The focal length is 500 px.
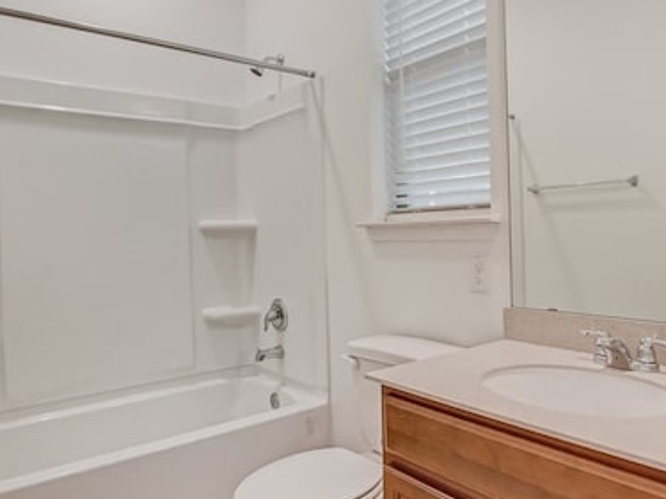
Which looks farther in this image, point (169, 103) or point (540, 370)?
point (169, 103)

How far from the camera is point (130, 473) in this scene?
196 centimetres

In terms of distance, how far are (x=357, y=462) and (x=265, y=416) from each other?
0.75m

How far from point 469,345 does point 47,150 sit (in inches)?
86.1

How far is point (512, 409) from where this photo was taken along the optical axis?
3.19 feet

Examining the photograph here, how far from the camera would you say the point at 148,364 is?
9.11 ft

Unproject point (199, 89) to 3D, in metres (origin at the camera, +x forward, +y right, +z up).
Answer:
(2.95, -0.76, 0.93)

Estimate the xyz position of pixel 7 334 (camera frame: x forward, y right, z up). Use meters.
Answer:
(2.43, -1.47, -0.38)

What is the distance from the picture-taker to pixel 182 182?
2.90m

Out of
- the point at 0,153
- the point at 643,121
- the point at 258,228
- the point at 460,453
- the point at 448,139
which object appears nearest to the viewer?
the point at 460,453

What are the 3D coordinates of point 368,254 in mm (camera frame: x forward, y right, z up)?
(2172, 161, -21)

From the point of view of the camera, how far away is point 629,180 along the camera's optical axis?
1309 mm

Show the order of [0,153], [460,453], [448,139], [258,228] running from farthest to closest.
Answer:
1. [258,228]
2. [0,153]
3. [448,139]
4. [460,453]

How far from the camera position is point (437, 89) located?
6.27 feet

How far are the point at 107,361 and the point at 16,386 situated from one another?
38 cm

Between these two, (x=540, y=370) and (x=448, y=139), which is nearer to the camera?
(x=540, y=370)

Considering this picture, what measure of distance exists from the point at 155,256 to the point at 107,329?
436 millimetres

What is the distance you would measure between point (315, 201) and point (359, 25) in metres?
0.83

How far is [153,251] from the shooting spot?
2.81 metres

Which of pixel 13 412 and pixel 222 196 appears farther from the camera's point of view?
pixel 222 196

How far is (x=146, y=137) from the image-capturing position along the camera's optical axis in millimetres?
2794

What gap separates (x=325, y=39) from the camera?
235 cm

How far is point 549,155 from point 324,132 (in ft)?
3.88
